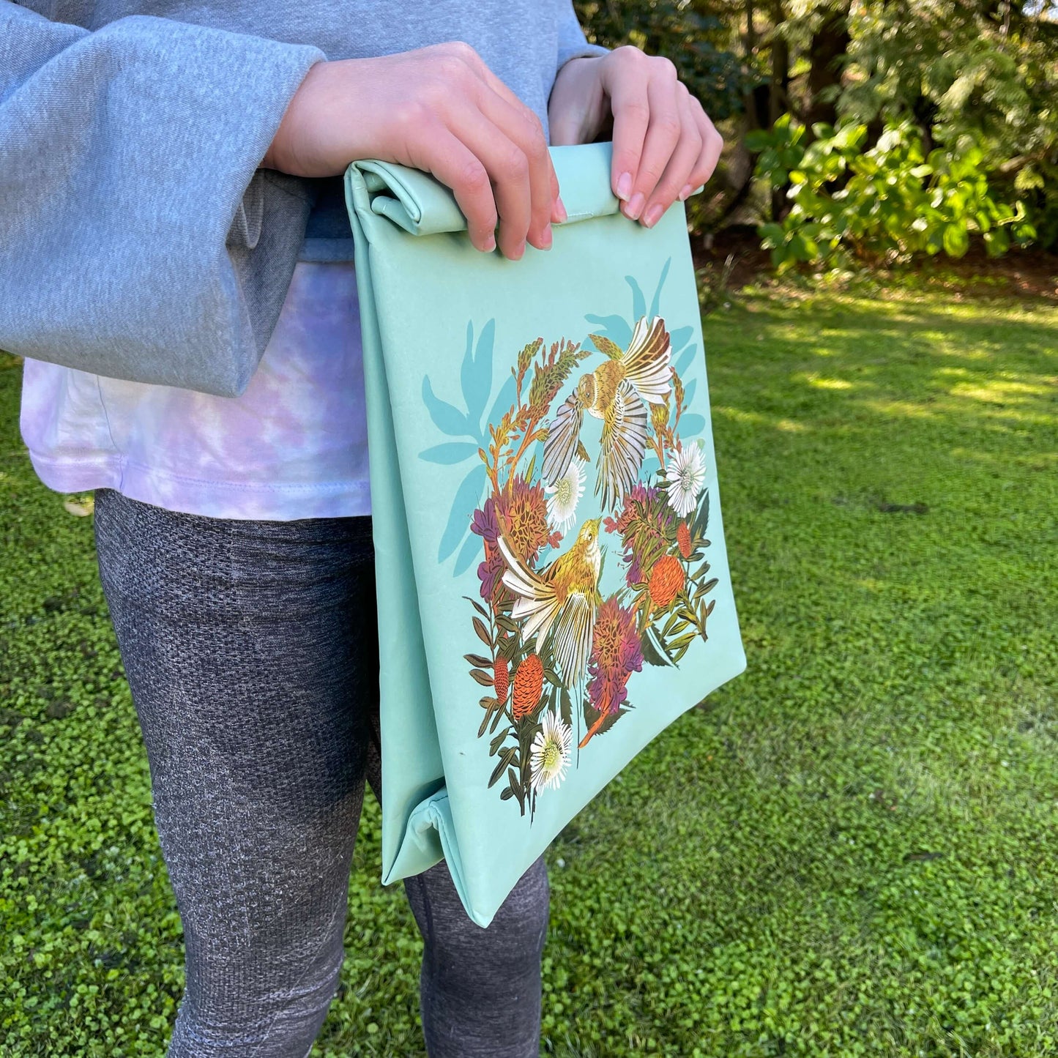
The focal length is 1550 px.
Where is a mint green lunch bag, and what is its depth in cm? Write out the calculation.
Pixel: (530, 513)
Opposite edges: (487, 920), (551, 148)
Span in pixels = √((551 - 487)² + (920 - 148)²) = 775 px
Physical span ≈ 33.0 cm
Distance from the camera = focal length · physical span / span in pixels = 1550 · 33.0 / 775 = 66.0 cm
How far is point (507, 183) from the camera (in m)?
0.57
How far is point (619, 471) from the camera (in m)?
0.73
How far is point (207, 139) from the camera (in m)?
0.54
